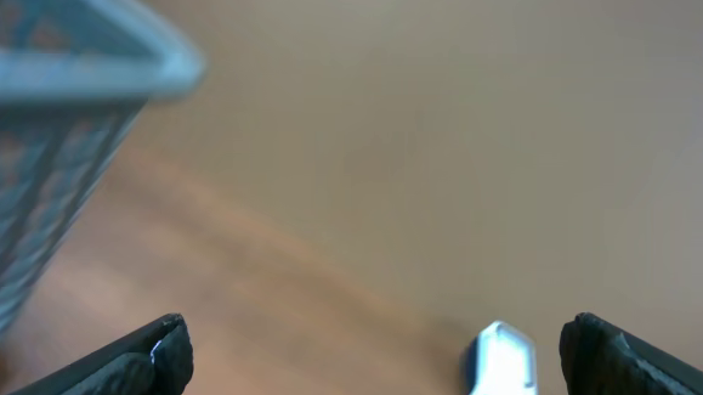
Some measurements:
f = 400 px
horizontal and vertical TCP correction for the grey basket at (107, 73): Left: 12.1 centimeters, then up: 4.4 centimeters.
forward gap from the gripper tips along the approach axis to the grey basket: 10.8 centimeters.
